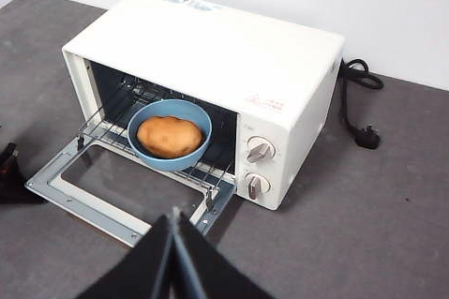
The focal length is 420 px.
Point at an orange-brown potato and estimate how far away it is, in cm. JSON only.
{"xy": [170, 138], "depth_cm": 58.8}
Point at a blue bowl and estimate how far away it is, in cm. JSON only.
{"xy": [184, 110], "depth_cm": 61.2}
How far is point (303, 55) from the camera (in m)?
0.574
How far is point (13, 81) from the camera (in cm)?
90.4
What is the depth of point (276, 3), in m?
0.843
